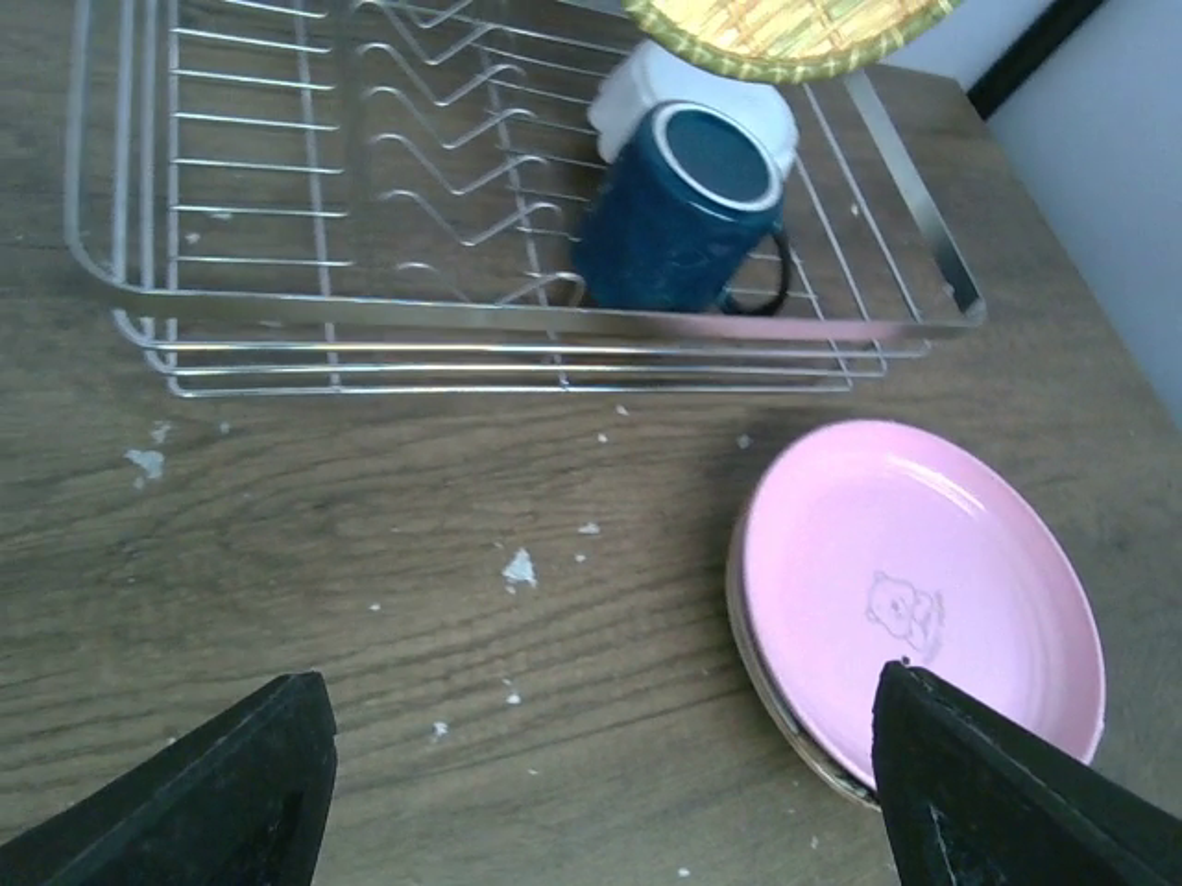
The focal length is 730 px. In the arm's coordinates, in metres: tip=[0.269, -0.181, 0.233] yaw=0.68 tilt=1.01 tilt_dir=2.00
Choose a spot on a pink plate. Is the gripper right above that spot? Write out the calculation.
Pink plate: at (889, 549)
Spot straight below the gripper: (389, 811)
Offset right in the picture: about 0.239 m
Offset up in the picture: about 0.128 m
Picture right, in the arm's axes = (cos(yaw), sin(yaw)) = (cos(0.68), sin(0.68)) = (0.778, 0.629)
Picture up, in the arm's axes = (-sin(yaw), cos(yaw)) = (-0.629, 0.778)
Move = offset right * picture right + offset up * picture up = 0.239 * (0.778, 0.629) + 0.128 * (-0.629, 0.778) = (0.105, 0.250) m
New position = tip + move = (0.269, -0.181) + (0.105, 0.250) = (0.374, 0.069) m
Distance to move = sqrt(0.105^2 + 0.250^2) = 0.271 m
Lined up (within 0.02 m)? 0.271 >= 0.02, so no
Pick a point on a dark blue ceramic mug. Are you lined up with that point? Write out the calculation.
Dark blue ceramic mug: at (691, 194)
Spot straight below the gripper: (389, 811)
Offset right in the picture: about 0.085 m
Offset up in the picture: about 0.247 m
Picture right, in the arm's axes = (cos(yaw), sin(yaw)) = (cos(0.68), sin(0.68)) = (0.778, 0.629)
Picture up, in the arm's axes = (-sin(yaw), cos(yaw)) = (-0.629, 0.778)
Move = offset right * picture right + offset up * picture up = 0.085 * (0.778, 0.629) + 0.247 * (-0.629, 0.778) = (-0.089, 0.246) m
New position = tip + move = (0.269, -0.181) + (-0.089, 0.246) = (0.180, 0.065) m
Distance to move = sqrt((-0.089)^2 + 0.246^2) = 0.262 m
Lined up (within 0.02 m)? 0.262 >= 0.02, so no
